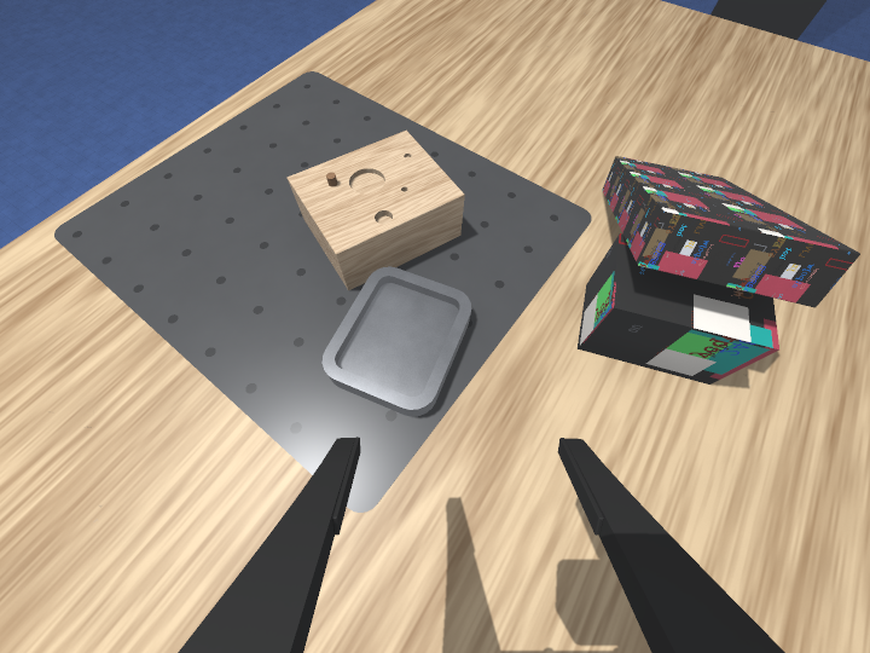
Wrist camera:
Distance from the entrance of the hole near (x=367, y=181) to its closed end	0.5 cm
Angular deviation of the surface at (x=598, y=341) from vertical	0 deg
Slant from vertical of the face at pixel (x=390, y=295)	90 deg
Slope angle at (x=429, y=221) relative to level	90 deg
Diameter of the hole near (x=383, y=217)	1.4 cm
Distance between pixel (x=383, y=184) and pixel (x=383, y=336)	12.5 cm
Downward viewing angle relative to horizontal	63 deg
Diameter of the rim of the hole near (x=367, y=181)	2.9 cm
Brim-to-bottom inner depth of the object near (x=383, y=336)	1.0 cm
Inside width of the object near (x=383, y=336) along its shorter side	6.7 cm
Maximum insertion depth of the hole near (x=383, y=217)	0.6 cm
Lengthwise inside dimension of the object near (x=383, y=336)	8.3 cm
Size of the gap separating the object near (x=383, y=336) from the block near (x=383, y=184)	0.6 cm
